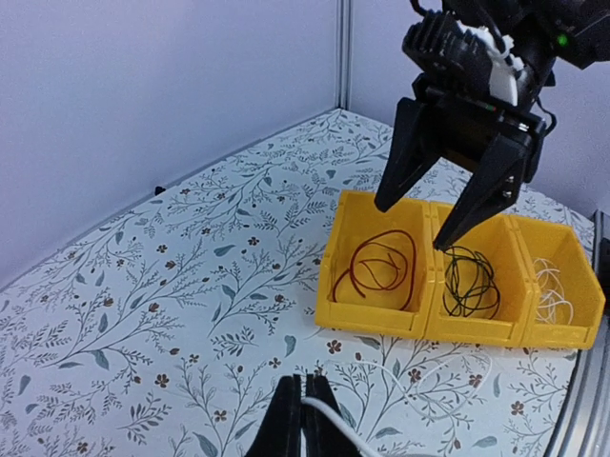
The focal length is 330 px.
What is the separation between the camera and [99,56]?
397mm

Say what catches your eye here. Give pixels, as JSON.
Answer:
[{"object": "red cable", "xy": [376, 265]}, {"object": "black cable", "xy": [469, 284]}]

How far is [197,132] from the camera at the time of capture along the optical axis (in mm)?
613

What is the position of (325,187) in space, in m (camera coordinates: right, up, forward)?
(0.042, 0.065, 0.571)

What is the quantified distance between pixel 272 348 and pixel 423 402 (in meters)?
0.176

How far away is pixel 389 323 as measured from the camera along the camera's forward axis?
1.067 ft

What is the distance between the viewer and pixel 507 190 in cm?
19.0

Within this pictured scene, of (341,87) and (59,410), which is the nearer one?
(59,410)

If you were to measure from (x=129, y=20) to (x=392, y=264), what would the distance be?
1.819 feet

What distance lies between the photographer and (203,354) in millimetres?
337

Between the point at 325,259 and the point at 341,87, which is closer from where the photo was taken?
the point at 325,259

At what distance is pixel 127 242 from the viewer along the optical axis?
474 mm

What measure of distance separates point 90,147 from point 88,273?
0.692 feet

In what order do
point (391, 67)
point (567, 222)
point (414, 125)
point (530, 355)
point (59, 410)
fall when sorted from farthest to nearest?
point (391, 67), point (567, 222), point (530, 355), point (59, 410), point (414, 125)

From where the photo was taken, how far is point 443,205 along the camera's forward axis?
1.322ft

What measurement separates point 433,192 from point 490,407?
1.256 feet

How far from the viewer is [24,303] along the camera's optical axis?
0.371 meters

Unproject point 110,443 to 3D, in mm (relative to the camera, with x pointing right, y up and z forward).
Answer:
(-202, -231, 247)
